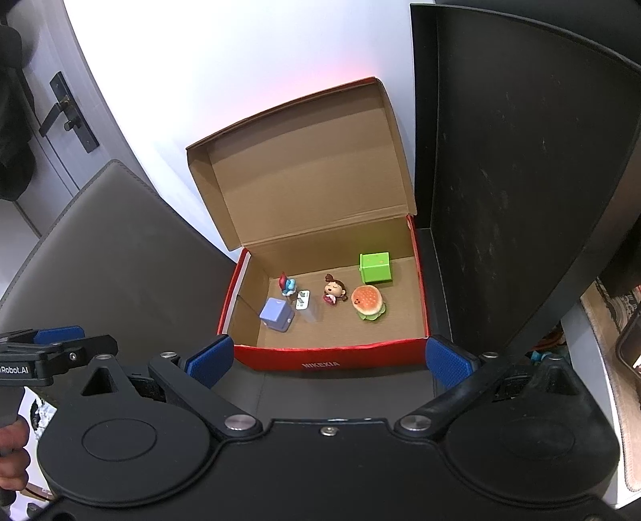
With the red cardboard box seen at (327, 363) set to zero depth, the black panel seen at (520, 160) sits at -23.1 cm.
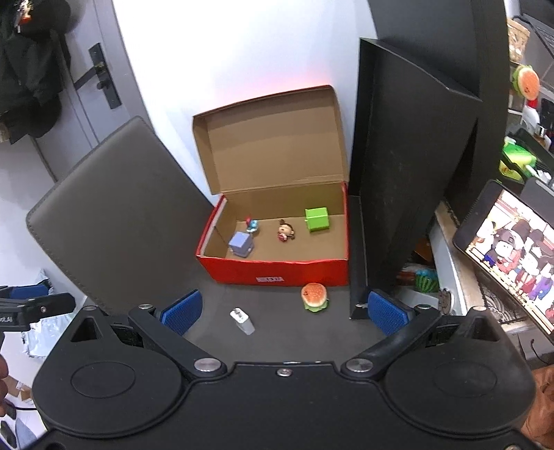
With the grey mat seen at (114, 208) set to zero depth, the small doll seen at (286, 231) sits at 17.2 cm.
